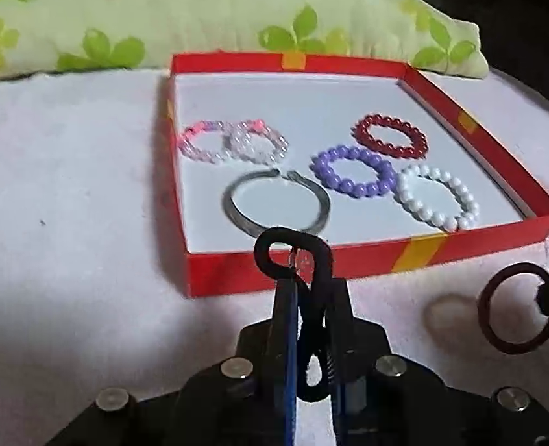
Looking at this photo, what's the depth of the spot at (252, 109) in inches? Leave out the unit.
13.2
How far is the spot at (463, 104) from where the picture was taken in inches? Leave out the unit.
17.3
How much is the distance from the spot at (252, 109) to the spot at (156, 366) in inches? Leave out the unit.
9.3
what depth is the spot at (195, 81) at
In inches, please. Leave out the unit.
14.3
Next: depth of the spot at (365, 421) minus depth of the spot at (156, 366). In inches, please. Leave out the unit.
-3.8
